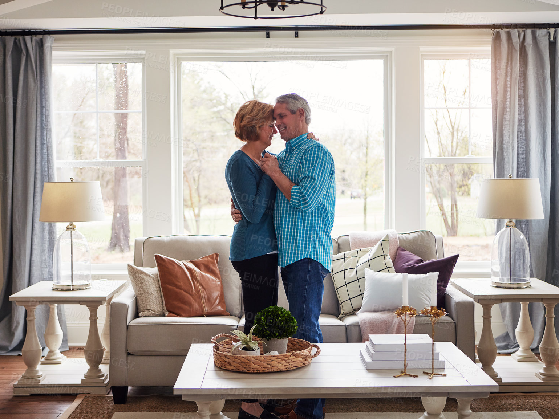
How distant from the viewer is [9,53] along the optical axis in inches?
148

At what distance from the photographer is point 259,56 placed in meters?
4.00

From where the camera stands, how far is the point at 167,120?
395cm

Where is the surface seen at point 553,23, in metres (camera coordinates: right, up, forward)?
(2.04, 1.39, 3.81)

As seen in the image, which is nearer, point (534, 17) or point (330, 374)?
point (330, 374)

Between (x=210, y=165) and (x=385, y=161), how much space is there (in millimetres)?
1401

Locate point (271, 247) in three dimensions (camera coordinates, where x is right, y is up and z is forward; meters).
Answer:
(-0.04, -0.17, 2.27)

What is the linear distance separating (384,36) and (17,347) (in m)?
3.66

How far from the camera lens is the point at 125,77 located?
402cm

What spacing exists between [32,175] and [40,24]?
3.65 ft

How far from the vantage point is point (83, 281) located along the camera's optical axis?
128 inches

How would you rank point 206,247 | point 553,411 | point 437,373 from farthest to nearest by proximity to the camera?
point 206,247
point 553,411
point 437,373

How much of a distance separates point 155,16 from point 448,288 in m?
2.78

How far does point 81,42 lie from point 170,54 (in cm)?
69

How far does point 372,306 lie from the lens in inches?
120

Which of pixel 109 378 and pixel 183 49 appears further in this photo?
pixel 183 49

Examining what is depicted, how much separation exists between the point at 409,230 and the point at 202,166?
1724 millimetres

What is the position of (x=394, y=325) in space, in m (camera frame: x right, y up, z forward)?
(0.64, -0.65, 2.86)

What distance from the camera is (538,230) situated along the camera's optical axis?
377cm

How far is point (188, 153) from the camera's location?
4.08m

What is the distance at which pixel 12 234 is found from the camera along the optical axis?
12.4 ft

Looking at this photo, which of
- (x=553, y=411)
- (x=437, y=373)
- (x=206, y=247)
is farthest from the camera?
(x=206, y=247)
